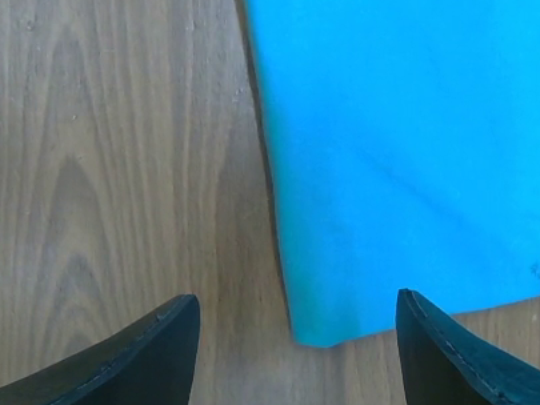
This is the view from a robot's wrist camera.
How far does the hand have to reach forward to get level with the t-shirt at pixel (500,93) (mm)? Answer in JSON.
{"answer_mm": 99}
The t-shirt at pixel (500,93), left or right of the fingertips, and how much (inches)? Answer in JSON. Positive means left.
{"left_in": -3.2}
